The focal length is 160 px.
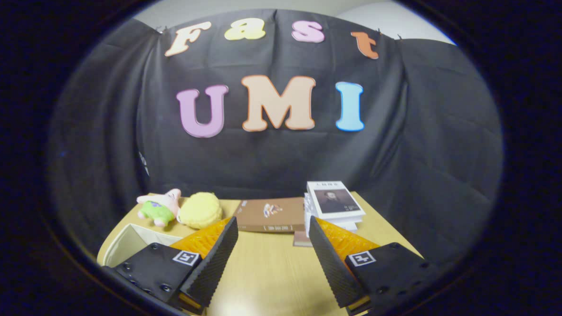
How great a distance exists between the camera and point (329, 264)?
76 mm

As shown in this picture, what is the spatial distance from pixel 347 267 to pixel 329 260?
0.060 feet

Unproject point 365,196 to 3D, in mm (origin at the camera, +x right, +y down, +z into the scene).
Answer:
(578, 297, 932)

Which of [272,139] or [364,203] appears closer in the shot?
[364,203]

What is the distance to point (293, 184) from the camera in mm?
866

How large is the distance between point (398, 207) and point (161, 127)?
1681 mm

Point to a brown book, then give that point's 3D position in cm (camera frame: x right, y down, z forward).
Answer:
(269, 214), at (-3.8, 21.8, 49.3)

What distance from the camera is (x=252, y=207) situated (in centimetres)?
54.0

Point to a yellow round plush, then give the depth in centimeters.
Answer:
(201, 210), 44.1 centimeters

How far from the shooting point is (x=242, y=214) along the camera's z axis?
504mm

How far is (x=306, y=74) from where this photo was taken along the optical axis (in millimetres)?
735

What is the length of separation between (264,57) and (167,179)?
1.019 m

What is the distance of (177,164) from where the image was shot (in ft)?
2.569

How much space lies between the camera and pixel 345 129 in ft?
2.702

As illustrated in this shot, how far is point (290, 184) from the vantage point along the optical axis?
86.6cm

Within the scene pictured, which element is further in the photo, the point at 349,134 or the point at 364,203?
the point at 349,134

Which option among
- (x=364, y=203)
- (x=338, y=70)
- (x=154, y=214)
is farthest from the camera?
(x=338, y=70)

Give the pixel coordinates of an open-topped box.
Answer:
[129, 242]

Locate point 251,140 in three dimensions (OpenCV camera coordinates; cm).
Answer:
(-15.6, -10.2, 79.7)

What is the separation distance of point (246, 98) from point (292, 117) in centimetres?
26.6

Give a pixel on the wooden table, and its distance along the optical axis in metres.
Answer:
(267, 273), 0.295 metres
